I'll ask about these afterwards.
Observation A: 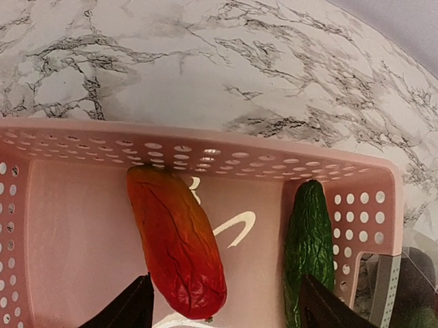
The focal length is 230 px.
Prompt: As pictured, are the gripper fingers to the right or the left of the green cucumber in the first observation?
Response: Left

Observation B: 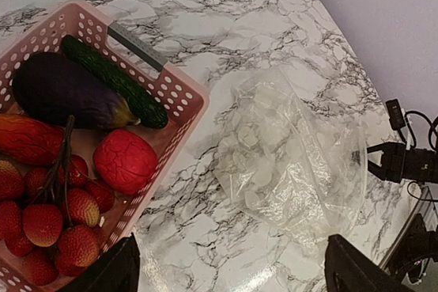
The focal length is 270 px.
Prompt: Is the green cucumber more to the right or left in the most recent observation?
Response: Left

